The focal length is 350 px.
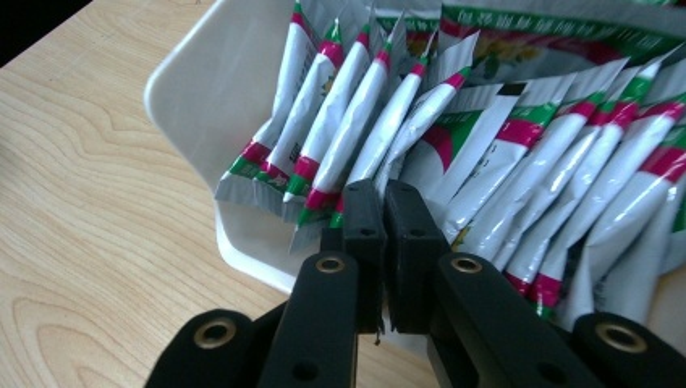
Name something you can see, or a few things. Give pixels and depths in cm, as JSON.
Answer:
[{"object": "sachets", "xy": [381, 122], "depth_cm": 11.9}]

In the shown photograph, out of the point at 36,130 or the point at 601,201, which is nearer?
the point at 601,201

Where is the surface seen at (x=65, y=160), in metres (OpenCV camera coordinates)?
(-0.202, -0.024, 0.255)

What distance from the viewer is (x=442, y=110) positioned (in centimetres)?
11.0

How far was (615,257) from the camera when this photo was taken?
0.083 metres

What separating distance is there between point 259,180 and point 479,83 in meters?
0.080

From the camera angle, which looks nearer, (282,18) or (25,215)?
(282,18)

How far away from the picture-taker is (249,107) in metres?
0.128

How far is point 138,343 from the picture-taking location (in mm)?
173

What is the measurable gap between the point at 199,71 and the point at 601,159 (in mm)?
111

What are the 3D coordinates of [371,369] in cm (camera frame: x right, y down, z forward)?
(1.2, 7.4, 14.8)

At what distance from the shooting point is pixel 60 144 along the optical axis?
0.875 ft

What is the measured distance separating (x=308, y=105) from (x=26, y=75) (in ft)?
1.187

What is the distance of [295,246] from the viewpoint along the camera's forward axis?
12.8 centimetres

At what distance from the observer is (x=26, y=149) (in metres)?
0.272

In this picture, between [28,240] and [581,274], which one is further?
[28,240]

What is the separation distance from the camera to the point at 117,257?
20.2 centimetres

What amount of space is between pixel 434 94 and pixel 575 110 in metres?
0.039
